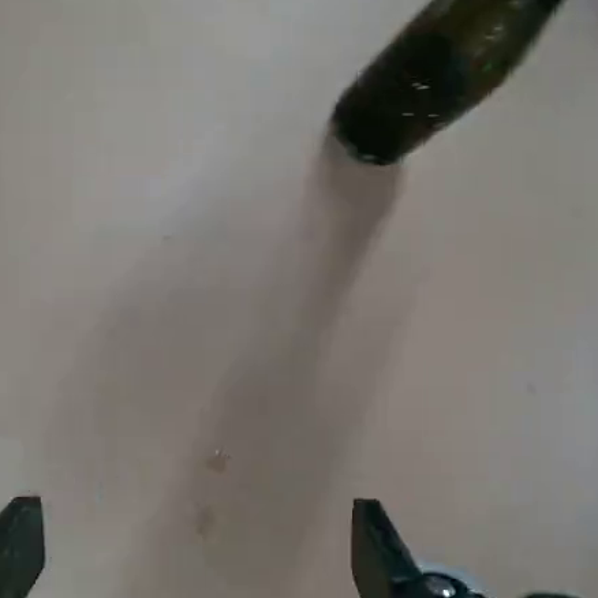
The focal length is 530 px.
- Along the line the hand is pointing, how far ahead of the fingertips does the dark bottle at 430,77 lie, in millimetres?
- 277 millimetres
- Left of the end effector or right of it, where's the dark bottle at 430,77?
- right
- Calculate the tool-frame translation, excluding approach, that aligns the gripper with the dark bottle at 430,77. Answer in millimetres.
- 157 millimetres right / 215 millimetres up
